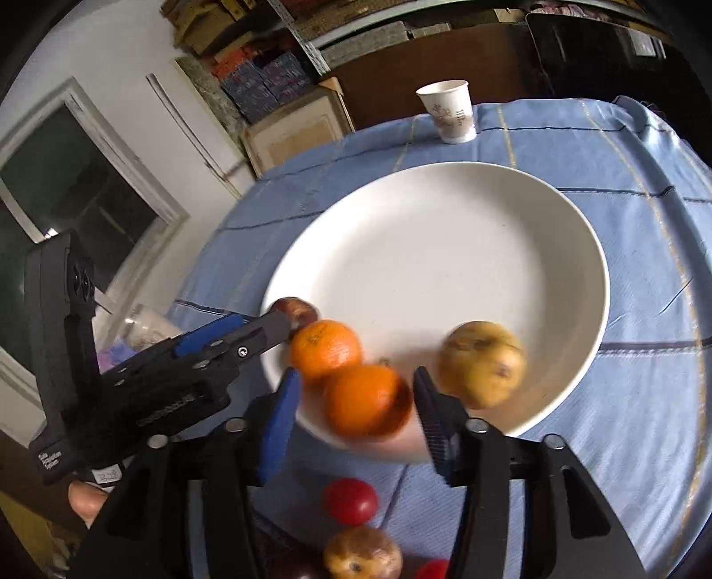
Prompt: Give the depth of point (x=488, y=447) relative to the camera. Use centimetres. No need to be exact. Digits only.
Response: 6

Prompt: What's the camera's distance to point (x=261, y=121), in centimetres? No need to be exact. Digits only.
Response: 120

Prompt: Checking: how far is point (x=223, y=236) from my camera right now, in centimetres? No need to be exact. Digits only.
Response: 47

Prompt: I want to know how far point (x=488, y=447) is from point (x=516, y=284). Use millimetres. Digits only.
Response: 139

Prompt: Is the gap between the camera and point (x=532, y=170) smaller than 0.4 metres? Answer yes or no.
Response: yes

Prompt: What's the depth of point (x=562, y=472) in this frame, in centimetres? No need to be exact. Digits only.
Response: 5

